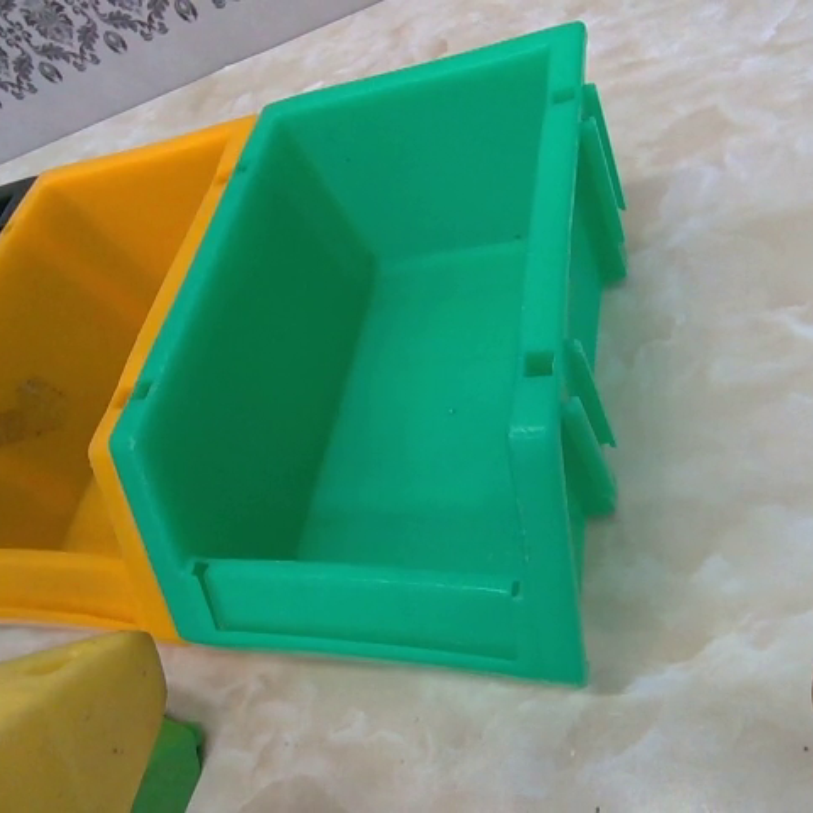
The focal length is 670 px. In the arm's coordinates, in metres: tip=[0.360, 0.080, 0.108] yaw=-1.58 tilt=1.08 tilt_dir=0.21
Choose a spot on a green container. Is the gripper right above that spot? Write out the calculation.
Green container: at (363, 431)
Going straight down, the gripper lands at: (631, 746)
Gap right in the picture ~ -0.084 m
Gap up in the picture ~ 0.109 m
Picture right, in the arm's axes = (cos(yaw), sin(yaw)) = (cos(-1.58), sin(-1.58)) = (-0.009, -1.000)
Picture up, in the arm's axes = (-sin(yaw), cos(yaw)) = (1.000, -0.009)
Move = gap right * picture right + gap up * picture up = -0.084 * (-0.009, -1.000) + 0.109 * (1.000, -0.009) = (0.110, 0.083) m
Target = tip + move = (0.360, 0.080) + (0.110, 0.083) = (0.470, 0.163) m
Length of the move = sqrt(0.110**2 + 0.083**2) = 0.138 m
Lined up (within 0.02 m)? 0.138 >= 0.02, so no
